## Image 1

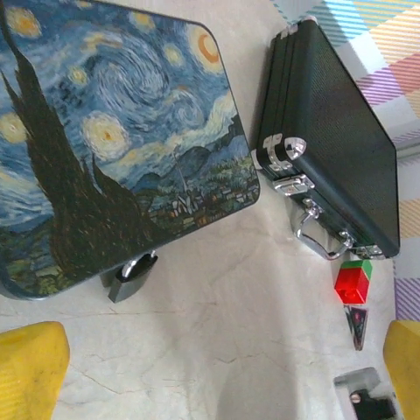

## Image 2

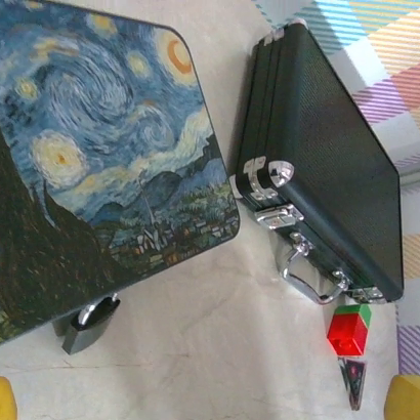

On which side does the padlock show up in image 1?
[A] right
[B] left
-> [B]
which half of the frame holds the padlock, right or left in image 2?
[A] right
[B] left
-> [B]
